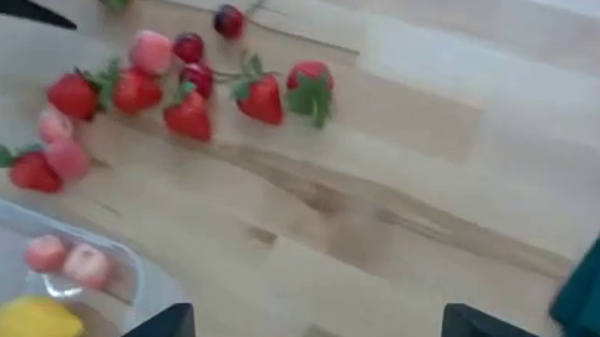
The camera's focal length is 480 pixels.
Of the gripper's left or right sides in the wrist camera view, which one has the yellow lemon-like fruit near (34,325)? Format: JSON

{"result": "left"}

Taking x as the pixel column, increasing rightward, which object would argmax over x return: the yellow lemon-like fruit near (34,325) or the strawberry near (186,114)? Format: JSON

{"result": "the strawberry"}

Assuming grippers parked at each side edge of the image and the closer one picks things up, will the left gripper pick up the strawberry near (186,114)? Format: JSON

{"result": "yes"}

